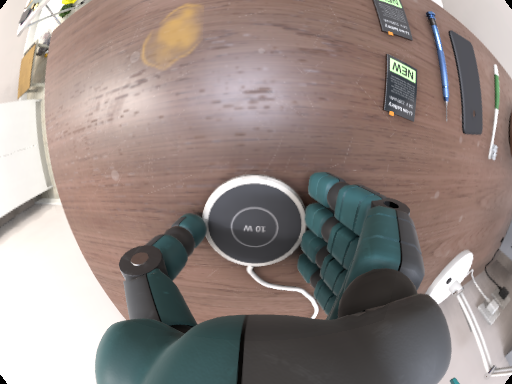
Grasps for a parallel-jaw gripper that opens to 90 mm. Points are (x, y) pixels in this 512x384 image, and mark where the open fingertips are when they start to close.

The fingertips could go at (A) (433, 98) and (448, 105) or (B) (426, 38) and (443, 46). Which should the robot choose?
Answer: B

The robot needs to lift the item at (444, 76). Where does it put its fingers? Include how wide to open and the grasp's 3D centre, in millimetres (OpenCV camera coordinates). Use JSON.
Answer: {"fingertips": [[429, 59], [448, 65]], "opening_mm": 44, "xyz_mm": [215, -152, 106]}

